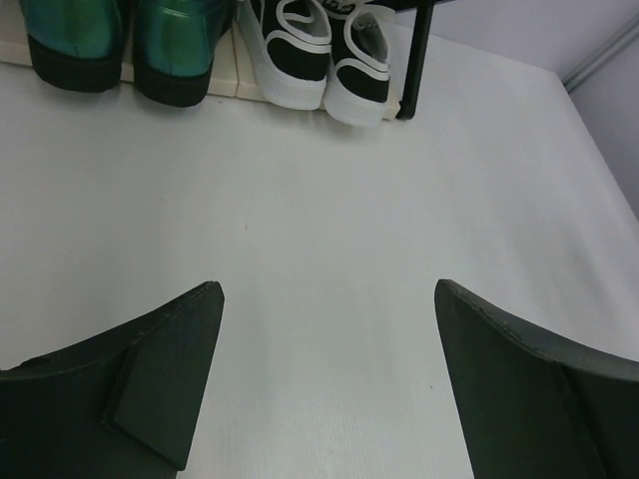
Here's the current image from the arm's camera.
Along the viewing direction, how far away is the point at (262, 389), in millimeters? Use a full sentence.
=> In this image, the depth of the point at (262, 389) is roughly 340 mm.
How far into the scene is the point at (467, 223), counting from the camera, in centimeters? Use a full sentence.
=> In this image, the depth of the point at (467, 223) is roughly 53.8 cm.
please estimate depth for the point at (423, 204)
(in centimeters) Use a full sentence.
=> The distance between the lens and the point at (423, 204) is 52.0 cm.
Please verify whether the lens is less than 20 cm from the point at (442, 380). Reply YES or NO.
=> NO
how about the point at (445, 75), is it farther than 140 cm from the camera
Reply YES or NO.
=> NO
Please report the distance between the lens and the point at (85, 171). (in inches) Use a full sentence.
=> The point at (85, 171) appears at a camera distance of 14.3 in.
